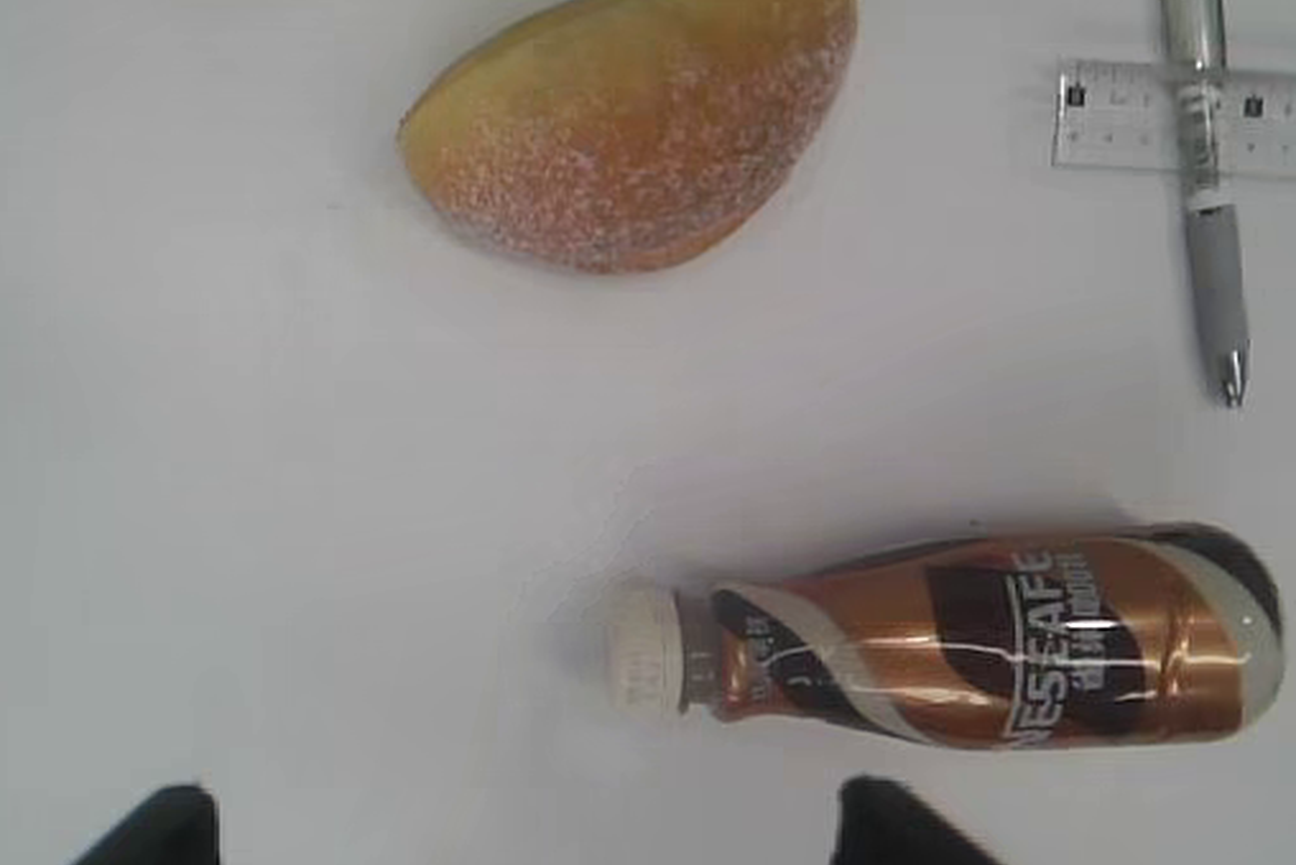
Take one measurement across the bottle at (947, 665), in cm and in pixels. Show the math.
True size ≈ 5.1 cm
Edges: (939, 545), (954, 746)
Size in pixels = sqrt((954 - 939)^2 + (746 - 545)^2) = 202 px
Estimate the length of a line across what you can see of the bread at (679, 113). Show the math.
True size ≈ 10.5 cm
Edges: (428, 197), (847, 58)
Size in pixels = sqrt((847 - 428)^2 + (197 - 58)^2) = 441 px
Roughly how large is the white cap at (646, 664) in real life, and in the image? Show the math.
True size ≈ 3.4 cm
Edges: (646, 585), (646, 718)
Size in pixels = 718 - 585 = 133 px
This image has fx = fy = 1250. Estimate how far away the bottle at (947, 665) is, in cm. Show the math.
Depth = focal length * true size / size in pixels = 1250 * 5.1 / 202 = 31.6 cm
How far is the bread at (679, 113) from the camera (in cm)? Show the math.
Depth = focal length * true size / size in pixels = 1250 * 10.5 / 441 = 29.8 cm
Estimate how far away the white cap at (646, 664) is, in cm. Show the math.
Depth = focal length * true size / size in pixels = 1250 * 3.4 / 133 = 32.0 cm
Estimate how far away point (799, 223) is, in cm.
34.9
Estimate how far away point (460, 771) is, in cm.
35.7
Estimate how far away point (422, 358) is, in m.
0.347
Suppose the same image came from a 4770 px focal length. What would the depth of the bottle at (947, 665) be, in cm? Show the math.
Depth = focal length * true size / size in pixels = 4770 * 5.1 / 202 = 120.4 cm
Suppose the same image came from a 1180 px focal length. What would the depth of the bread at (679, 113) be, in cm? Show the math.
Depth = focal length * true size / size in pixels = 1180 * 10.5 / 441 = 28.1 cm
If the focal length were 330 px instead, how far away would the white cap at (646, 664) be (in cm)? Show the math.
Depth = focal length * true size / size in pixels = 330 * 3.4 / 133 = 8.4 cm
